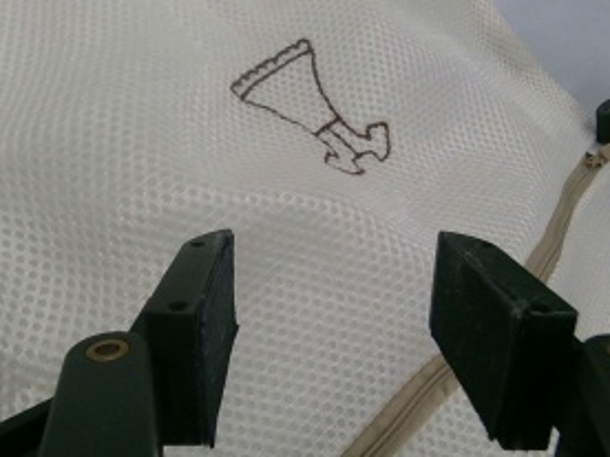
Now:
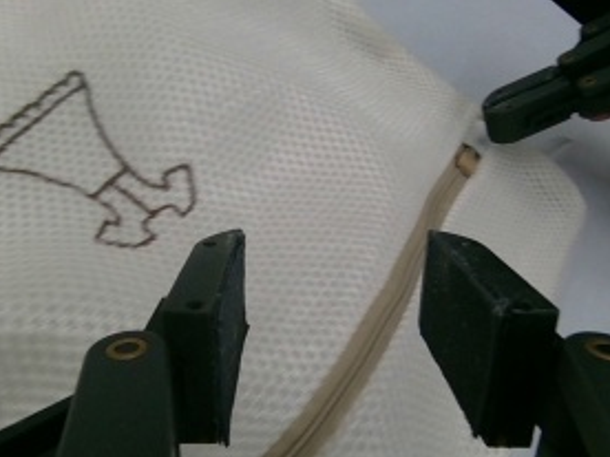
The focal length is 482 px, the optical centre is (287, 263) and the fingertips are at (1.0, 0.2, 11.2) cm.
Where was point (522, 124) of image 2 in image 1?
out of view
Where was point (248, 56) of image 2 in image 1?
[427, 48]
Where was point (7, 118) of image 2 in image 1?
[254, 66]
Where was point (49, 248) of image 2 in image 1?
[289, 164]
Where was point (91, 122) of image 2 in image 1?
[313, 79]
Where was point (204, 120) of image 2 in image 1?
[401, 90]
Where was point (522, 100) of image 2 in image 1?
out of view
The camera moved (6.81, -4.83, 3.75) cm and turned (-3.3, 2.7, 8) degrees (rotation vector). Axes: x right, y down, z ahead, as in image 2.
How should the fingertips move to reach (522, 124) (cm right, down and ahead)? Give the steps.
Match in image 1: out of view, so can't triangulate
Depth ≈ 24.8 cm
Right of the camera = (x - centre x) · depth / focal length = (522 - 287) · 24.8 / 482 = 12.1 cm
Down from the camera = (y - centre y) · depth / focal length = (124 - 263) · 24.8 / 482 = -7.2 cm
Offset = (right, down, depth) - fingertips = (12.1, -7.2, 24.8) - (1.0, 0.2, 11.2) = (11.1, -7.4, 13.6) cm
Would closing now pinch that exact spot? no
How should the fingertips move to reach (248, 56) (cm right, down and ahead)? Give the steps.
Match in image 1: (427, 48)
Lens distortion: small
Without the rotation = (427, 48) rotated by (3.3, -2.7, -8) degrees = (373, 0)
Shift in x = 373 - 248 = 125 px
Pixels from centre = 373 - 287 = 86 px
Depth = (focal length · move right - pixels from centre · move ahead) / shift = (482 · 6.81 - 86 · 3.75) / 125 = (3282.42 - 322.5) / 125 = 2959.92 / 125 = 23.7 cm
Right of the camera = (x - centre x) · depth / focal length = (248 - 287) · 23.7 / 482 = -1.9 cm
Down from the camera = (y - centre y) · depth / focal length = (56 - 263) · 23.7 / 482 = -10.2 cm
Offset = (right, down, depth) - fingertips = (-1.9, -10.2, 23.7) - (1.0, 0.2, 11.2) = (-2.9, -10.4, 12.5) cm
Would closing now pinch that exact spot? no
